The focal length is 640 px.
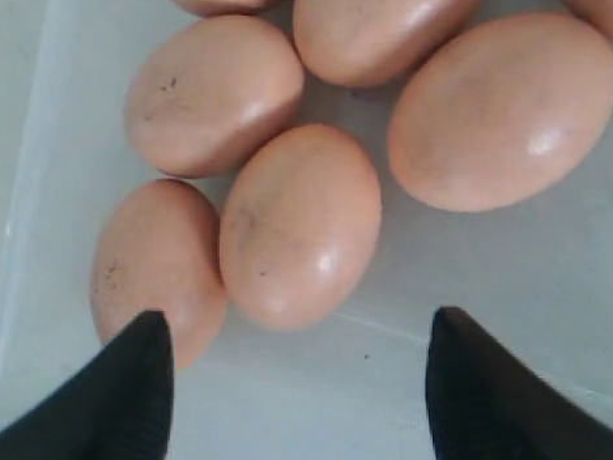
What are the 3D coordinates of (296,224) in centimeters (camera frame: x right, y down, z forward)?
(-0.3, -0.2, 16.7)

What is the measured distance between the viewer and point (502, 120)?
14.9 centimetres

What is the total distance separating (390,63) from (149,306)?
94 millimetres

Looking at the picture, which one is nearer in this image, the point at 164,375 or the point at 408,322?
the point at 164,375

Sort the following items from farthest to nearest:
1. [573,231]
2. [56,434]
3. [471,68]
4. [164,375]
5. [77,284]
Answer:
[77,284]
[573,231]
[471,68]
[164,375]
[56,434]

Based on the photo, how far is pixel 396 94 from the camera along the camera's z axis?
19.8 cm

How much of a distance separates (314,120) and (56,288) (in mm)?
116

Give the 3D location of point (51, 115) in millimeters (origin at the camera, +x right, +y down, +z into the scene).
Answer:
(-95, -43, 237)

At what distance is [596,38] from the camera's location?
5.85 inches

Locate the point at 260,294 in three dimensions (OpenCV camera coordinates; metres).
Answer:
(-0.012, 0.017, 0.170)

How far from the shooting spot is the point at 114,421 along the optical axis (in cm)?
9.0

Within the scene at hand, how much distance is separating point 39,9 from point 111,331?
12.9 centimetres

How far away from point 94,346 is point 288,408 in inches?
2.98

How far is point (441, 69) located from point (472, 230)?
59mm

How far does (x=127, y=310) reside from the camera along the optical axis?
184 mm

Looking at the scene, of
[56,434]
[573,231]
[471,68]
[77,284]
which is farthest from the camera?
[77,284]

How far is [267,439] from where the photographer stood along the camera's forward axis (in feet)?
0.719

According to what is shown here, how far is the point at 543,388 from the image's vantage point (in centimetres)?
8.9

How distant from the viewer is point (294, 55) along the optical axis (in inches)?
6.83

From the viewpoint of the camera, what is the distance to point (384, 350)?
0.674 ft

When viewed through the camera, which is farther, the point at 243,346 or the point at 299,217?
the point at 243,346

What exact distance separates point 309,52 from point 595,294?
4.15 inches
